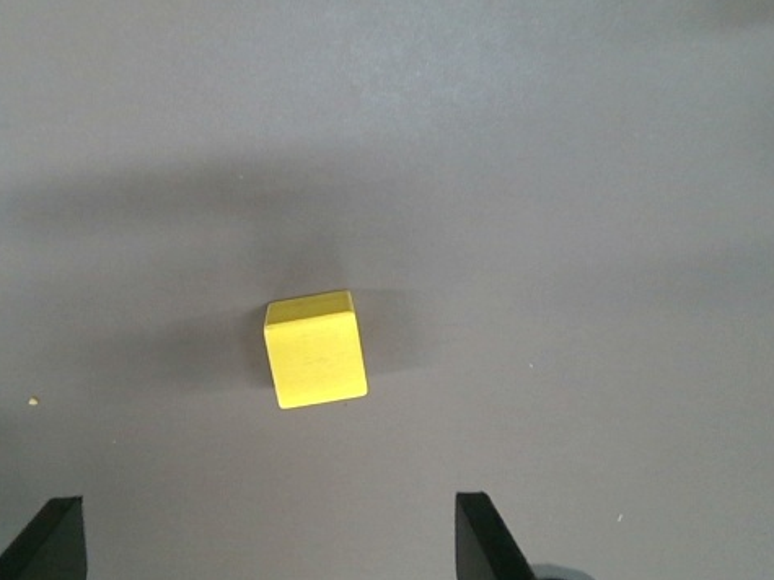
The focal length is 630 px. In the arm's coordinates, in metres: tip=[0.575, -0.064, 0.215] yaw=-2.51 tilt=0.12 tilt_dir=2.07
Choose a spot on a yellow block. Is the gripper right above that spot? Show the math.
Yellow block: pixel (313, 346)
Spot straight below the gripper: (295, 290)
Offset right in the image ≈ 0.010 m
Offset up in the image ≈ -0.020 m
Image right, in the arm's axes = (cos(yaw), sin(yaw)) = (cos(-2.51), sin(-2.51)) = (-0.807, -0.590)
Image up, in the arm's axes = (-sin(yaw), cos(yaw)) = (0.590, -0.807)
Move = offset right * image right + offset up * image up = 0.010 * (-0.807, -0.590) + (-0.020) * (0.590, -0.807) = (-0.020, 0.010) m
New position = tip + move = (0.575, -0.064) + (-0.020, 0.010) = (0.555, -0.054) m
Distance to move = sqrt((-0.020)^2 + 0.010^2) = 0.022 m
Lined up (within 0.02 m)? 0.022 >= 0.02, so no
